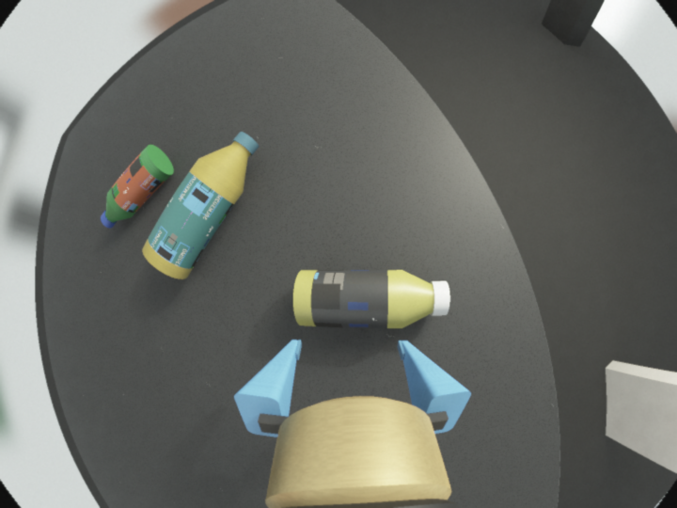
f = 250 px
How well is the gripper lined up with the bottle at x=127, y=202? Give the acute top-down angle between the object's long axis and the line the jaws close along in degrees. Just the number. 34
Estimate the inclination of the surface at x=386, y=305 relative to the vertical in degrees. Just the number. 79
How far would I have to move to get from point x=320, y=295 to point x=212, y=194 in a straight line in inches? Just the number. 6
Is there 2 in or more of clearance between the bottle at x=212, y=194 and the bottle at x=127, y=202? Yes
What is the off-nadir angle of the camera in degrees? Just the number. 14
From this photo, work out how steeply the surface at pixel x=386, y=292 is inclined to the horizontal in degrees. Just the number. 13
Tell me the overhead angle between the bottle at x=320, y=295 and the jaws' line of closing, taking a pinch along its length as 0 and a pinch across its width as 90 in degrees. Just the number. 0
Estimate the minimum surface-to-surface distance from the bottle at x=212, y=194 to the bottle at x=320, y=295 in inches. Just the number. 4
